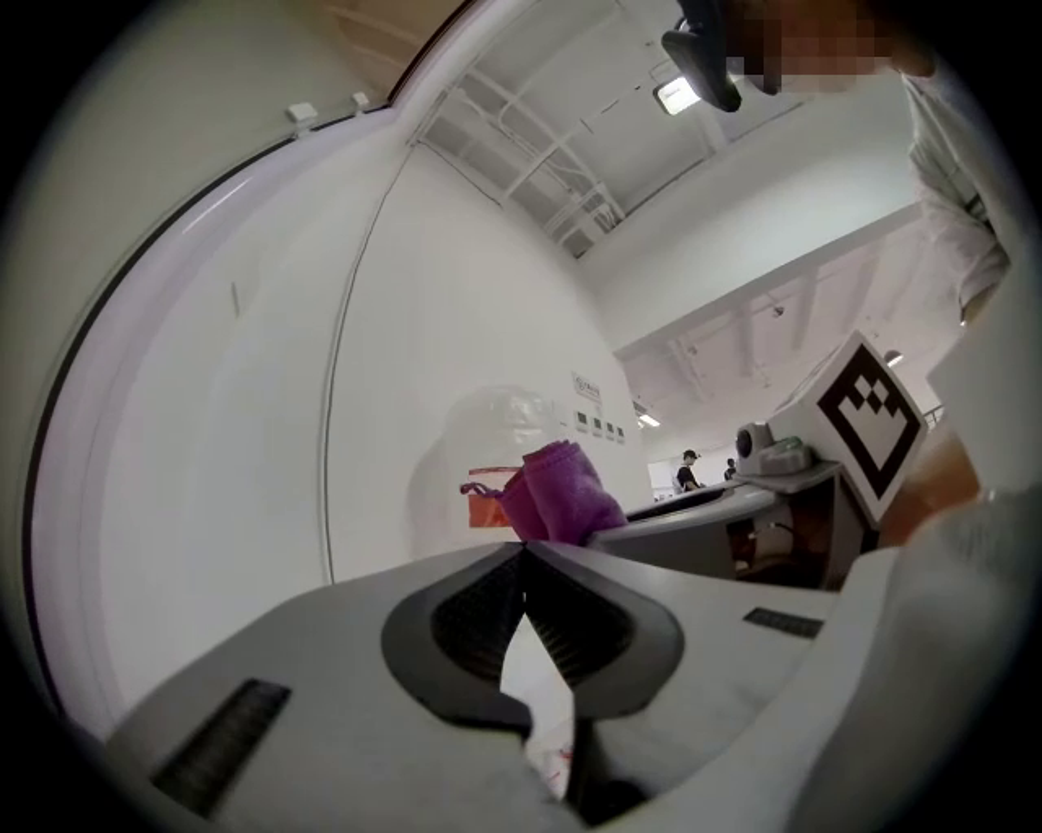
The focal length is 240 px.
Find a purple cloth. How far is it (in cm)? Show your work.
Pixel: (573, 505)
Opposite edges: (547, 446), (588, 537)
Apparent size = √((588 - 547)² + (537 - 446)²) = 100 px
Actual size ≈ 5.7 cm
Depth = focal length · actual size / apparent size = 240 · 5.7 / 100 = 13.7 cm
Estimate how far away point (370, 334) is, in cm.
54.1
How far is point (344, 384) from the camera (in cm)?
46.7
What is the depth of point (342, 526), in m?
0.383
